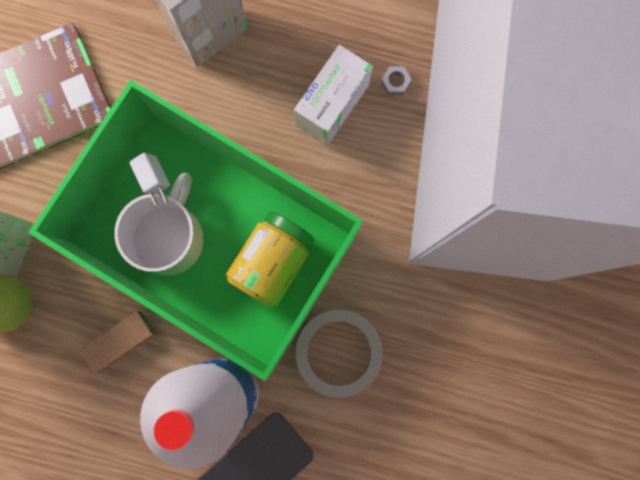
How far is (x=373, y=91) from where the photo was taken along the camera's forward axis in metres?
0.94

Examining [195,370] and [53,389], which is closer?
[195,370]

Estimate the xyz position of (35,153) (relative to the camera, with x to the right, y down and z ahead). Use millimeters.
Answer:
(-356, -108, 923)

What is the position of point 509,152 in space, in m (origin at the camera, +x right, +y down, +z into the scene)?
(0.124, -0.057, 0.483)

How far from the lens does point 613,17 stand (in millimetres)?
494

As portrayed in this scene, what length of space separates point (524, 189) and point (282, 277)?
41.2 centimetres

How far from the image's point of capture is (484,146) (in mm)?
527

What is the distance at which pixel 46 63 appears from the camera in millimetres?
923

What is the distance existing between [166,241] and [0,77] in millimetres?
294

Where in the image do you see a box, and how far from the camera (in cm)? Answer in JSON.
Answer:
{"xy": [332, 95], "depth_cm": 86.0}

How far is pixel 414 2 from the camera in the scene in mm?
948

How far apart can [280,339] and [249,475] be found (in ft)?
0.54

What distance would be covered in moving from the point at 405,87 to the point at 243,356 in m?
0.39

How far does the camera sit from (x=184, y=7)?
2.564 ft

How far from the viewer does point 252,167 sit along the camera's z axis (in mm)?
858

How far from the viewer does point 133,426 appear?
2.908ft

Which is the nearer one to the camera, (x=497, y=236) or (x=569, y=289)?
(x=497, y=236)

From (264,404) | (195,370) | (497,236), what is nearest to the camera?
(497,236)
